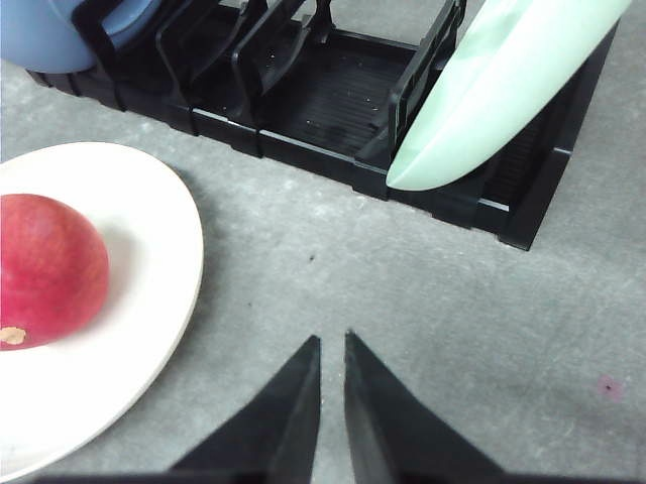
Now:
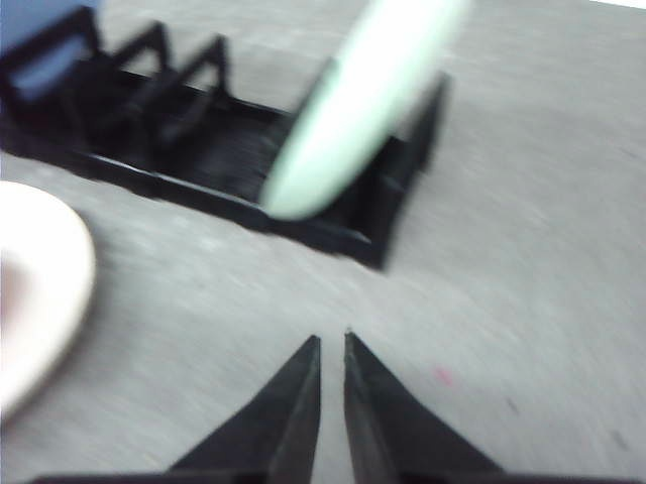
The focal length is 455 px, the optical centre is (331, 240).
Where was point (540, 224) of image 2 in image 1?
out of view
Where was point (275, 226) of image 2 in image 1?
[393, 190]
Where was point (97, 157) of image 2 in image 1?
[195, 111]
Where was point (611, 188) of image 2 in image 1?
out of view
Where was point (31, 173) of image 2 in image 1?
[130, 129]
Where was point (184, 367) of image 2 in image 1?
hidden
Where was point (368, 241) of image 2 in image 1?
[513, 214]
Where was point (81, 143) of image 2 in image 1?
[178, 96]
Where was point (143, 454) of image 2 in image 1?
hidden
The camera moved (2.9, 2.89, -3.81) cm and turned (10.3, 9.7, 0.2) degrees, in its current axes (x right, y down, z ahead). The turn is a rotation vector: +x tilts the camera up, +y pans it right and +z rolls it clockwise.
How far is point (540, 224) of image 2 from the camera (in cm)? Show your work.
Match in image 1: out of view, so can't triangulate
Depth by eye ≈ 32.3 cm
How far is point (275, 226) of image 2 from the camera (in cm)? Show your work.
Match in image 1: (393, 190)
Lens distortion: small
Without the rotation = (393, 190) rotated by (-10.3, -9.7, -0.2) degrees = (315, 272)
Parallax in y = 272 - 226 = 46 px
Pixels from centre = 272 - 240 = 32 px
Depth = (focal length × move down - pixels from centre × move ahead) / parallax = (455 × 2.89 - 32 × (-3.81)) / 46 = (1314.95 - (-121.92)) / 46 = 1436.87 / 46 = 31.2 cm
